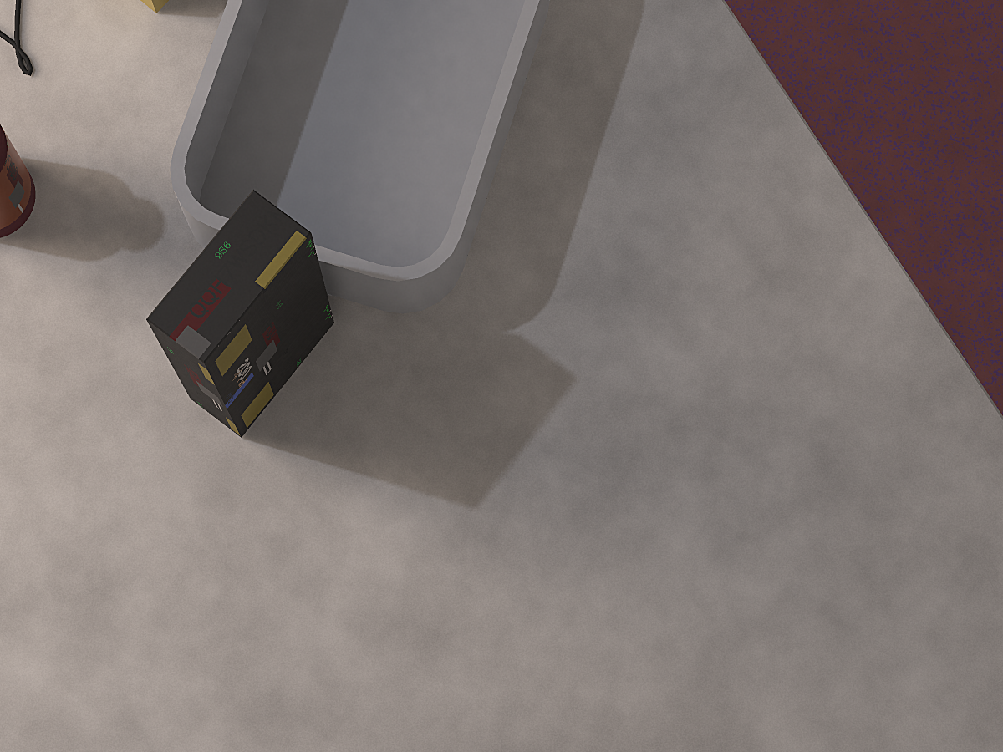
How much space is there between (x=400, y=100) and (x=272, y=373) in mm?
195

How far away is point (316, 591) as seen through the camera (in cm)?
137.3

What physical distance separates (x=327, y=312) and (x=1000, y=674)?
0.433 m

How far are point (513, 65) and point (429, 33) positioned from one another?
96 millimetres

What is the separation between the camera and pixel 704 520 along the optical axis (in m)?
1.383

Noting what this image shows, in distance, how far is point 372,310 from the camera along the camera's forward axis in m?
1.411

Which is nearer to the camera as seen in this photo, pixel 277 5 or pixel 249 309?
pixel 249 309

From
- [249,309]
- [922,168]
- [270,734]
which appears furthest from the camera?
[922,168]

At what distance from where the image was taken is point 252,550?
1378 millimetres

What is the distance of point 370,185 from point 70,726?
357 millimetres

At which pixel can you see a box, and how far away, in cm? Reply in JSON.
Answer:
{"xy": [245, 313], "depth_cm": 122.0}

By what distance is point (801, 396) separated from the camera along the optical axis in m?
1.400

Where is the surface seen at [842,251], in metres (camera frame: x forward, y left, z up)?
(1.420, -0.200, 0.073)

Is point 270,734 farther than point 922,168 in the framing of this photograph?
No

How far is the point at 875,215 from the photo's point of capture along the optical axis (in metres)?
2.391

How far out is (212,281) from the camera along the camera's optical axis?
1.222 meters

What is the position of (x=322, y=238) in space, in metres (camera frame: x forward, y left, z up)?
(1.418, 0.105, 0.081)

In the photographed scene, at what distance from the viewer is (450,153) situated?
4.691 feet
